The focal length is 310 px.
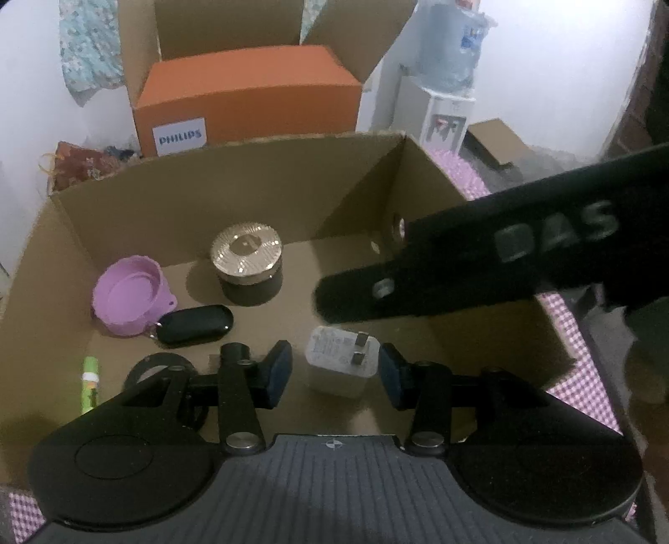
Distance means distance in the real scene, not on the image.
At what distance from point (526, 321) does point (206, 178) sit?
238mm

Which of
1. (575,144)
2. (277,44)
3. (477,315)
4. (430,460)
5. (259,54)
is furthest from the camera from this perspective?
(575,144)

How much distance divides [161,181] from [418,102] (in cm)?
125.4

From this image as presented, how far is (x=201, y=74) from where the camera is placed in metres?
0.466

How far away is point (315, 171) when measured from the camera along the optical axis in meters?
0.245

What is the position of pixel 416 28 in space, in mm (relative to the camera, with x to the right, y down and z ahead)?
(349, -1072, 1016)

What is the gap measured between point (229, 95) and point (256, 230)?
36.1cm

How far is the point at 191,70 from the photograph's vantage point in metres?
0.472

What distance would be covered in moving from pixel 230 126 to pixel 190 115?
7.8 centimetres

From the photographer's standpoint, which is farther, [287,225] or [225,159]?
[287,225]

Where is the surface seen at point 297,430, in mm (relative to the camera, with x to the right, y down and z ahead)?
(-26, 105, 196)

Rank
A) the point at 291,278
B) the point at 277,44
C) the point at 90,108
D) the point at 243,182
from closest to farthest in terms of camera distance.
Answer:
the point at 243,182 → the point at 291,278 → the point at 277,44 → the point at 90,108

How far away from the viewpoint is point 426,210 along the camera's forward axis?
236mm

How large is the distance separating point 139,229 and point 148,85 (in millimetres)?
425

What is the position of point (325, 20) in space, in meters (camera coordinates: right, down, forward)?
(-0.026, -0.684, 0.636)

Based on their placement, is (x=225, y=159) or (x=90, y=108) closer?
(x=225, y=159)

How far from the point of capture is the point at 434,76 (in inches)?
42.13

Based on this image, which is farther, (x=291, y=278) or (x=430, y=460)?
(x=291, y=278)

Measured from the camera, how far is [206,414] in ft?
0.615

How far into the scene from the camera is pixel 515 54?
1.169 metres

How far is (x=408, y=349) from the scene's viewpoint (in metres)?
0.243

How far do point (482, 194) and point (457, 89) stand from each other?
3.324 ft

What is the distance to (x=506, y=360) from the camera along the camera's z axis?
6.59 inches
